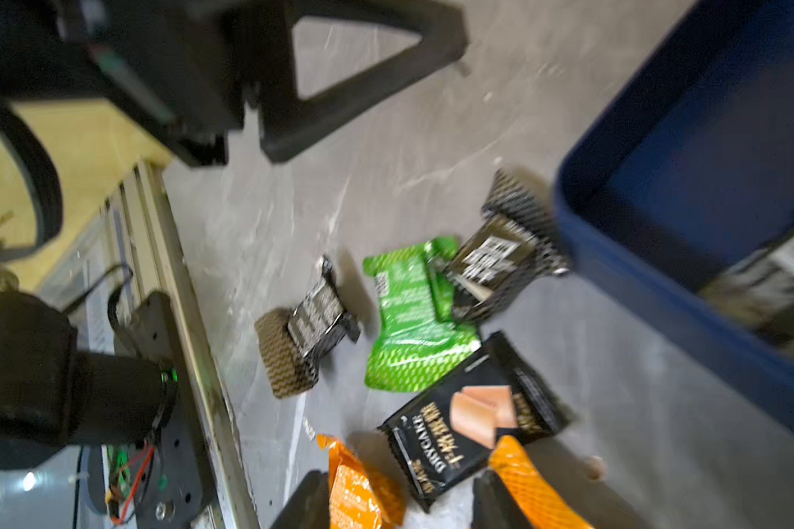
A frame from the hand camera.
Q1. Would nudging the orange packet at 365,495 leftward in the camera's view give it more room from the black cookie packet at 492,397?
A1. Yes

Q2. To decrease the gap between the orange packet at 365,495 and the black cookie packet at 492,397 by moving only the orange packet at 365,495, do I sweep it left or right in the image?
A2. Right

